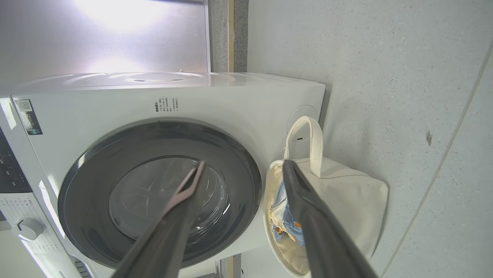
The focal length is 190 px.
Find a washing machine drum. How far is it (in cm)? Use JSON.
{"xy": [124, 178], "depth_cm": 43.5}
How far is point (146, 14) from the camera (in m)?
1.018
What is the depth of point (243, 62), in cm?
102.9
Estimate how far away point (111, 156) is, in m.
0.380
